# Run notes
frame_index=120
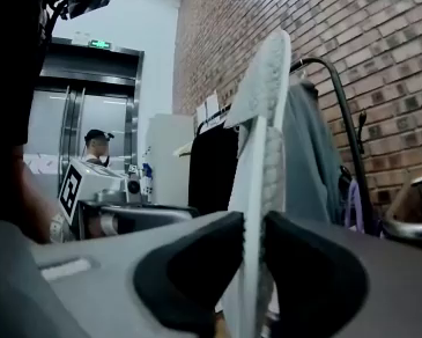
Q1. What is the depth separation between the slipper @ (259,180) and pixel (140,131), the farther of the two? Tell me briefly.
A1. By about 2.45 m.

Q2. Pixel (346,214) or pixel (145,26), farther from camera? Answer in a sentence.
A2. Pixel (145,26) is farther.

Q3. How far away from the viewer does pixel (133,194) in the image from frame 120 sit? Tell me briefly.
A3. Roughly 0.25 m.

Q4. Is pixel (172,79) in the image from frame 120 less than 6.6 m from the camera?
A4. yes

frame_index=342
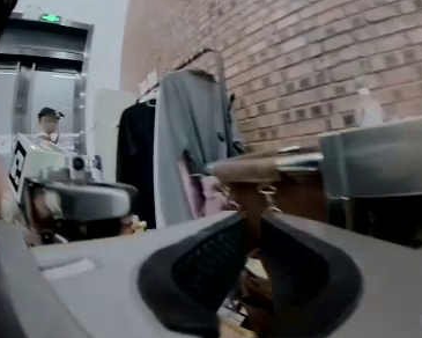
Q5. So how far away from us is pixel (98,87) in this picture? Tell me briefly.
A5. Looks like 2.40 m.

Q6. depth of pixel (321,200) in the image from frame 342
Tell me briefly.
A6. About 0.22 m from the camera.

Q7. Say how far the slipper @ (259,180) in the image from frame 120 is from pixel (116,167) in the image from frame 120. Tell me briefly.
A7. Estimated: 2.82 m.

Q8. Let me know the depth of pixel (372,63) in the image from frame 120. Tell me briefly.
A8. 0.39 m from the camera.

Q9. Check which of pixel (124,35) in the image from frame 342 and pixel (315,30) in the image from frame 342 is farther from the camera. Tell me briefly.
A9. Pixel (124,35) in the image from frame 342, by depth.

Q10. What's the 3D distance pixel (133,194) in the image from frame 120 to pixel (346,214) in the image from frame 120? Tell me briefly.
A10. Around 0.48 m, point to point.

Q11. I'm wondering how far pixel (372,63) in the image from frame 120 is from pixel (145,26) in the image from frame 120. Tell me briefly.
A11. Approximately 3.52 m.

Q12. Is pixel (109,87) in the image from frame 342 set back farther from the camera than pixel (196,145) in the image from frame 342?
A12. yes

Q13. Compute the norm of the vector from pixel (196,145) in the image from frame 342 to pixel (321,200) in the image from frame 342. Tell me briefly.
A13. approx 0.47 m

